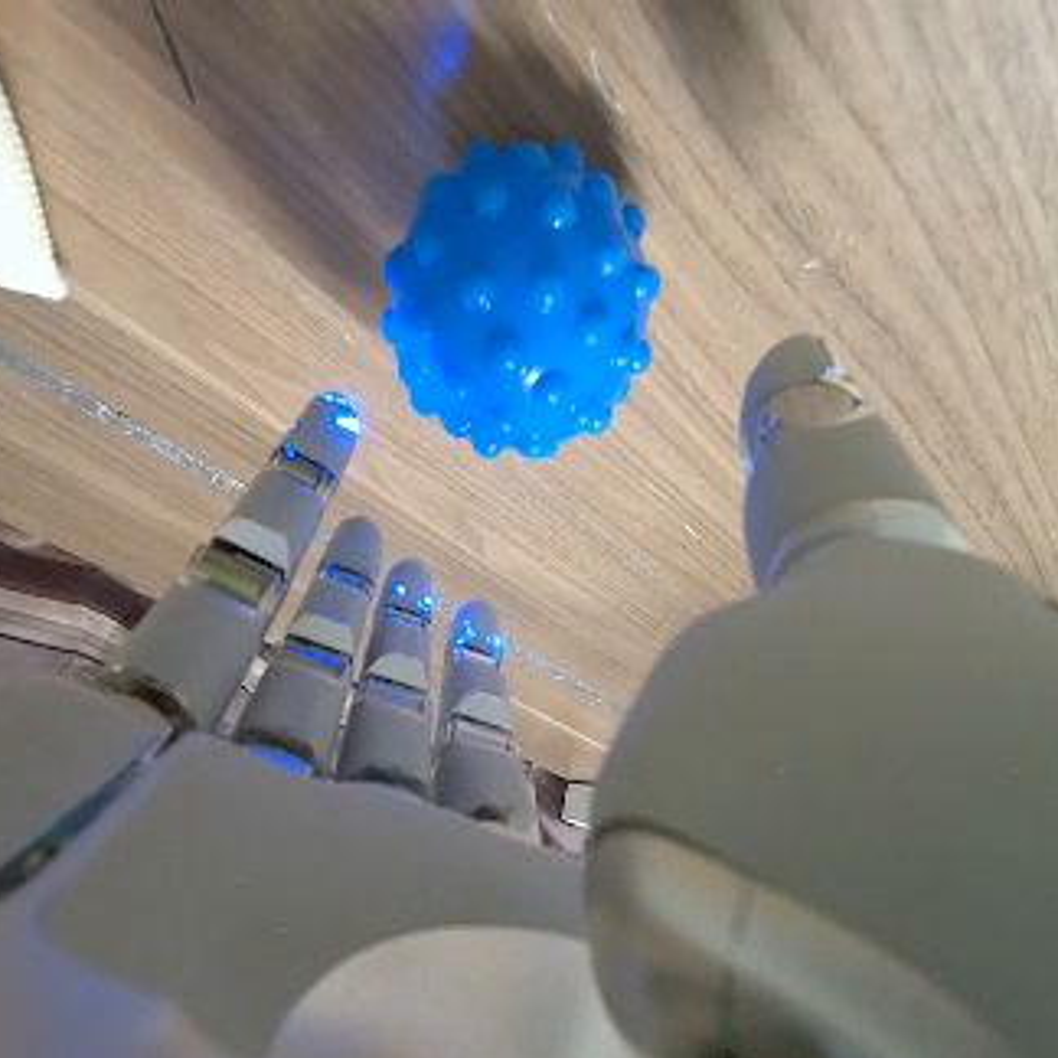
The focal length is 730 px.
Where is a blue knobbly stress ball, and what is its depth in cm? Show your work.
Location: (520, 279)
Edge pixels: (394, 292), (649, 306)
Size in the image = √((649 − 394)² + (306 − 292)²) = 255 px
Physical size ≈ 5.1 cm
Depth = focal length × physical size / size in the image = 730 × 5.1 / 255 = 14.6 cm
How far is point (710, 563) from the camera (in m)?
0.315
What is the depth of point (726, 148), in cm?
15.2
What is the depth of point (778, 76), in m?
0.138
